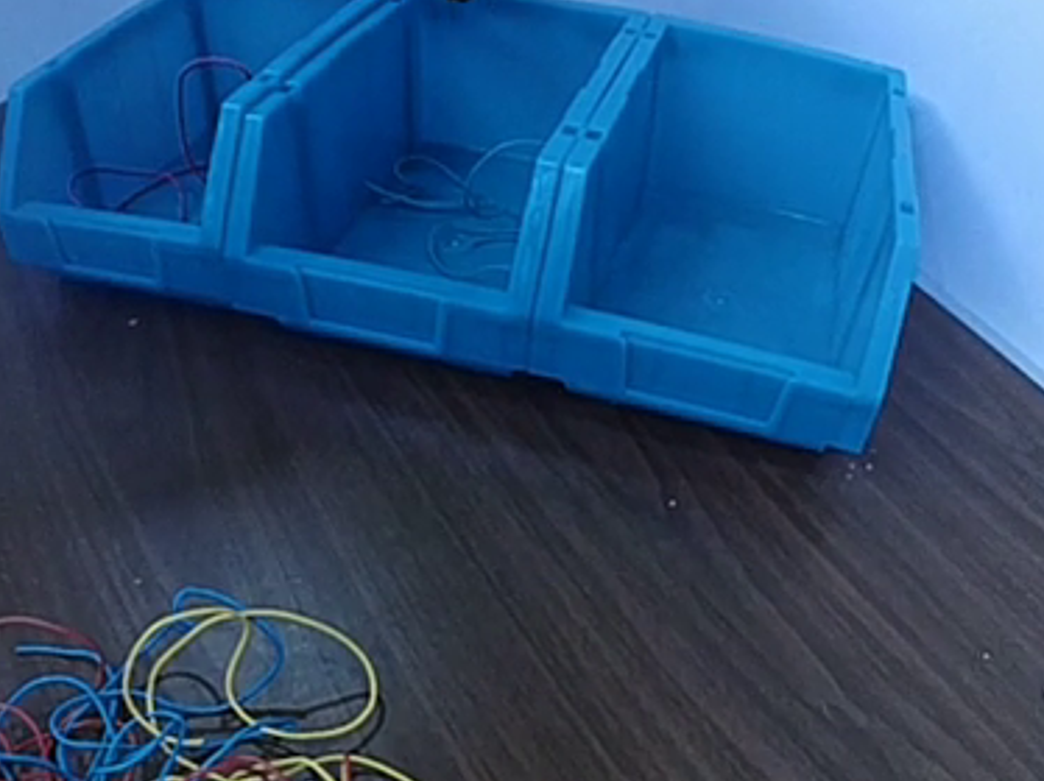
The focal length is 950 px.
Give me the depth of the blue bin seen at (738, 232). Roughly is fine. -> 56 cm
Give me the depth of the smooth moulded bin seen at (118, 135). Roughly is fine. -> 49 cm
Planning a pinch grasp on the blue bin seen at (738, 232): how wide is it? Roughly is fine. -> 15 cm
